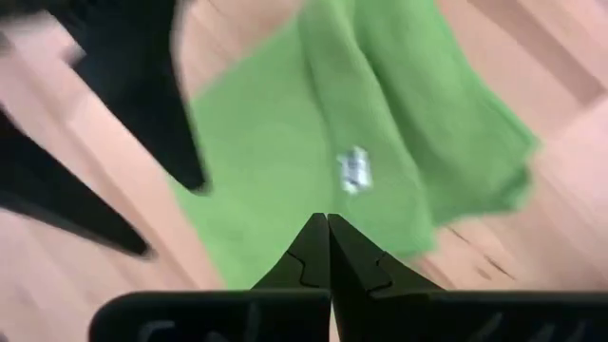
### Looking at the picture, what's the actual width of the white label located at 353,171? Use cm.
around 1.9 cm

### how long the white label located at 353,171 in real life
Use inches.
around 1.1 in

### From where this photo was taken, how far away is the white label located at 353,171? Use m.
around 0.190 m

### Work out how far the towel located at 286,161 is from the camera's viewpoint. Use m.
around 0.206 m

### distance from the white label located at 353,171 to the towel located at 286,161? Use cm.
around 4.6 cm

